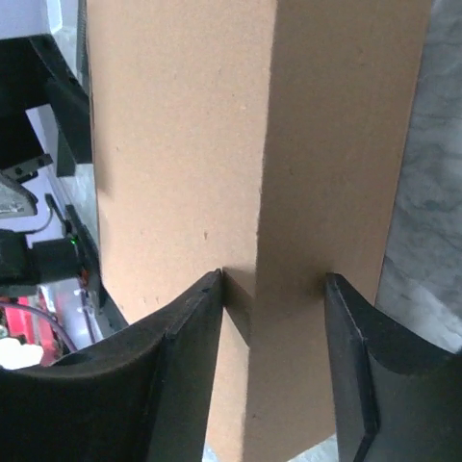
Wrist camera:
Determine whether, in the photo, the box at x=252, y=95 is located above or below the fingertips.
Above

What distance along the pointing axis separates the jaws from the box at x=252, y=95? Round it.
2 centimetres

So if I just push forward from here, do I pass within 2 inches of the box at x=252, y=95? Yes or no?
No

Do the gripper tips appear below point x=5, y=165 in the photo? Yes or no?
Yes

